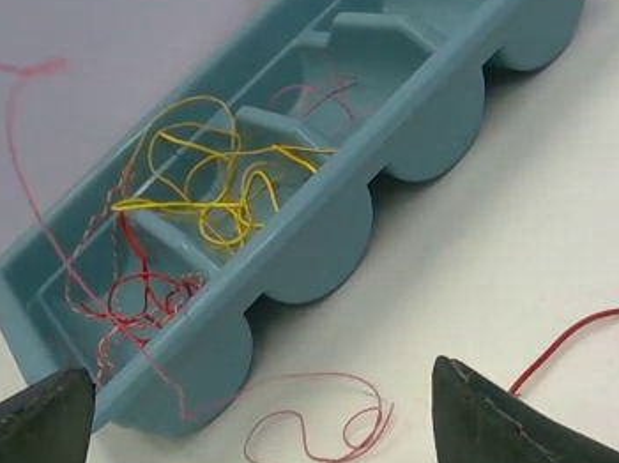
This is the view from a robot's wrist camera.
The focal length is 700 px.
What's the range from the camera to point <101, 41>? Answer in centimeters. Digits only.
80.7
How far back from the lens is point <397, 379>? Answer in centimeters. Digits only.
40.6
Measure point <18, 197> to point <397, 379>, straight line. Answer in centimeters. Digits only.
53.7
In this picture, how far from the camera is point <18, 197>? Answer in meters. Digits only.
0.769
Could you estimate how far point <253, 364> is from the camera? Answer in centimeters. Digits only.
47.9
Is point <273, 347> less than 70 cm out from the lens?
Yes
